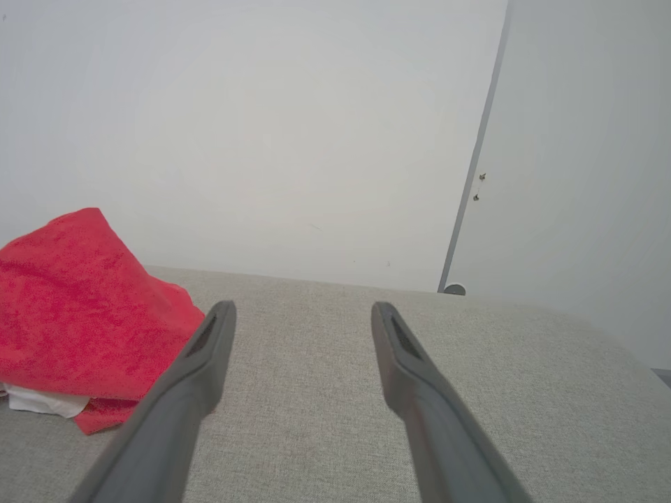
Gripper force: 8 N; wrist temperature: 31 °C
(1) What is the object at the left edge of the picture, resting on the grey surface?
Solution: A crumpled red cloth
(2) What is the depth value of the point near 42,314?
Solution: From the lens, the point near 42,314 is about 19.8 cm away.
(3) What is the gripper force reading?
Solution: 8 N
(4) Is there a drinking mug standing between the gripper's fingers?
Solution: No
(5) closer one? the spot at pixel 404,341 / the spot at pixel 618,448
Solution: Of the spot at pixel 404,341 and the spot at pixel 618,448, the one in front from the camera's view is the spot at pixel 404,341.
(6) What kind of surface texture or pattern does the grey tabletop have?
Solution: Fine speckled, fabric-like texture
(7) How much distance separates the camera from the spot at pixel 604,77?
Solution: The spot at pixel 604,77 appears at a camera distance of 60.9 cm.
(8) the spot at pixel 305,327 vs the spot at pixel 557,432, which is further away
Solution: Between the spot at pixel 305,327 and the spot at pixel 557,432, the more distant from the lens is the spot at pixel 305,327.
